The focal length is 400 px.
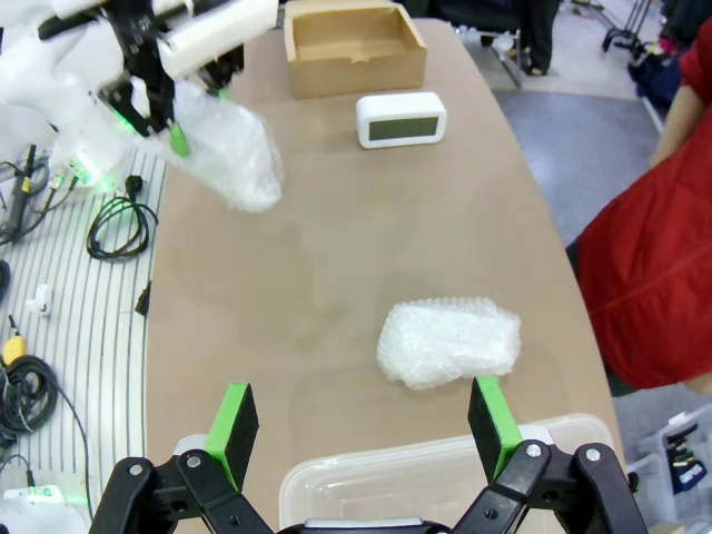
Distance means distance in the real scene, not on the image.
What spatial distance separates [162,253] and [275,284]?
7.27 inches

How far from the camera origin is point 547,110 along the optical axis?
201.4cm

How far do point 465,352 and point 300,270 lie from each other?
24.3 centimetres

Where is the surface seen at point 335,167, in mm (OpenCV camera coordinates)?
(-34, -165, 613)

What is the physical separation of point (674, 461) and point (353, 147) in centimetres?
151.9

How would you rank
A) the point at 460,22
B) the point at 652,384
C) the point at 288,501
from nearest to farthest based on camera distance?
the point at 288,501, the point at 652,384, the point at 460,22

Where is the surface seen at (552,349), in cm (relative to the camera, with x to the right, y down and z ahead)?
(25.2, 9.8, 47.7)

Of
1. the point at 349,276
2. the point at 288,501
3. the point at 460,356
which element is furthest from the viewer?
the point at 349,276

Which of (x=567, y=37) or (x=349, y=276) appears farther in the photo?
(x=567, y=37)

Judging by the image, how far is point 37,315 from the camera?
25.29 inches

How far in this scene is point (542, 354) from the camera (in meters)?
0.475

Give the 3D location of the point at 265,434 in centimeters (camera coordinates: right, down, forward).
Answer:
(-10.6, 18.5, 43.7)

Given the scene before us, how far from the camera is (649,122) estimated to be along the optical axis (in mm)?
2051

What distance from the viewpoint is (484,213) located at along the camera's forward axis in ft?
1.875

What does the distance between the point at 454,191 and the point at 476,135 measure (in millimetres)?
140

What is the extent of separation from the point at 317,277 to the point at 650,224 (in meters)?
0.498

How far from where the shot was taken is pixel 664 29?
2.026 m

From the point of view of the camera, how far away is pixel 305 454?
426 millimetres

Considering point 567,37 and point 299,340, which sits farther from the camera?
point 567,37

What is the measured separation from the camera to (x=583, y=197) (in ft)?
5.726

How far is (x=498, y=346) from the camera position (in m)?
0.400

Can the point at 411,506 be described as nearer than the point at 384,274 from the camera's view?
Yes

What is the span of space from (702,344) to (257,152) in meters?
0.623
